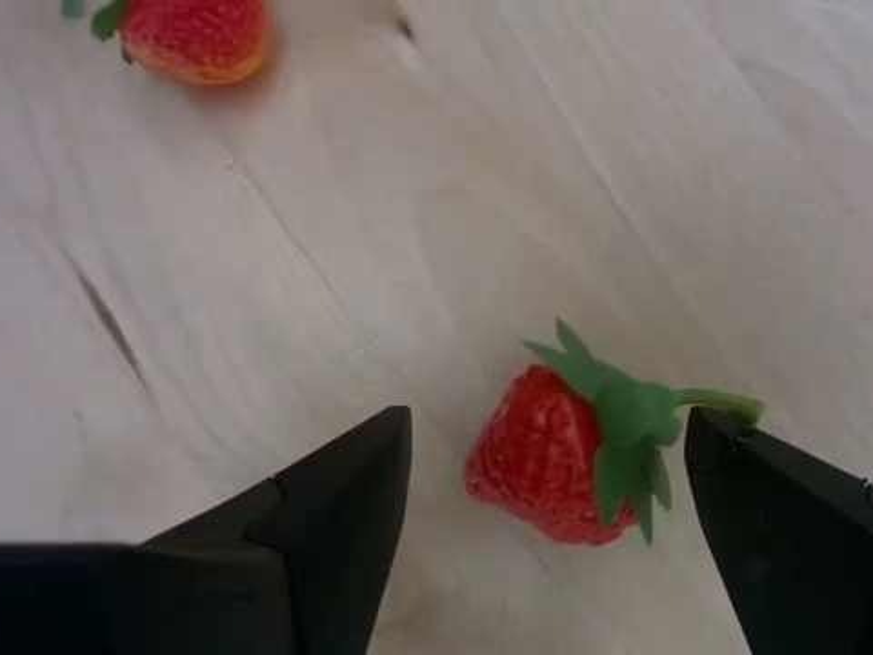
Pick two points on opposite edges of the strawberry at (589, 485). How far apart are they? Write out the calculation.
Physical size ≈ 3.0 cm
Edge pixels: (561, 541), (642, 382)
Size in the image = √((642 − 561)² + (541 − 382)²) = 178 px
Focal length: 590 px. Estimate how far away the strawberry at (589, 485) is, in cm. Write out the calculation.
Depth = focal length × physical size / size in the image = 590 × 3.0 / 178 = 9.9 cm
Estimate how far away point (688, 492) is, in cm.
11.9
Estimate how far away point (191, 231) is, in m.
0.124
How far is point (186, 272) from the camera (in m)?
0.124
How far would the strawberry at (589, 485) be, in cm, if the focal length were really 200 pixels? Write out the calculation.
Depth = focal length × physical size / size in the image = 200 × 3.0 / 178 = 3.4 cm
